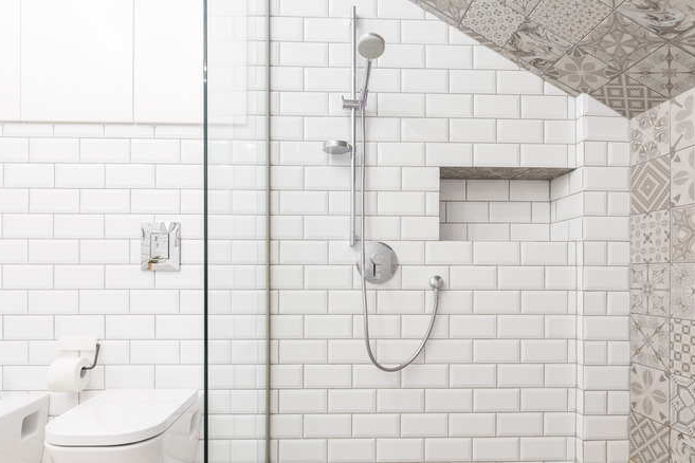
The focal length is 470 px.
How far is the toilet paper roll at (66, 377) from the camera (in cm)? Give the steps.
Opposite edges: (46, 375), (90, 375)
Real size ≈ 16.1 cm
Apparent size = 90 − 46 = 44 px
Distance = focal length × real size / apparent size = 470 × 16.1 / 44 = 172.0 cm
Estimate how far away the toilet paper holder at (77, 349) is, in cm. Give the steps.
Opposite edges: (58, 346), (101, 346)
Real size ≈ 16.7 cm
Apparent size = 101 − 58 = 43 px
Distance = focal length × real size / apparent size = 470 × 16.7 / 43 = 182.5 cm
